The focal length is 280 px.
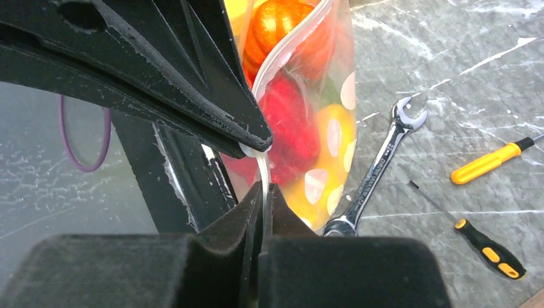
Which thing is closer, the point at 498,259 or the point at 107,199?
the point at 498,259

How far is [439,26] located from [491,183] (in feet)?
0.693

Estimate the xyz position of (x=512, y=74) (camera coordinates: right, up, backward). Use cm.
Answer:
(29.7, 9.9, -34.7)

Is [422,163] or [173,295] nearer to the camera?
[173,295]

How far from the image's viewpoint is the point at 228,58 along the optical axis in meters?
0.121

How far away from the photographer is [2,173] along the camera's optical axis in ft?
1.382

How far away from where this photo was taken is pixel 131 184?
39.5 cm

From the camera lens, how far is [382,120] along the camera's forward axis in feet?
1.189

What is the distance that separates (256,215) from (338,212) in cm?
28.2

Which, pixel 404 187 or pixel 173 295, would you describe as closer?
pixel 173 295

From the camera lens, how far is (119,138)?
0.401m

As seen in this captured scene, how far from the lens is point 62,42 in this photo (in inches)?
2.77

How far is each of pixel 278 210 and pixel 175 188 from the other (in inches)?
12.56

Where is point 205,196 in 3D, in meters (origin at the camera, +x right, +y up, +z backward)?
(-0.098, -0.059, -0.383)

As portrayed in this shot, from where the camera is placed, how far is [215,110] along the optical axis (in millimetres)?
102

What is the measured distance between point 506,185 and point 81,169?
57.6cm

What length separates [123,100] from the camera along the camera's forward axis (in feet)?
0.304

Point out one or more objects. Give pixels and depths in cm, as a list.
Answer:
- wrench (378,172): 35.5 cm
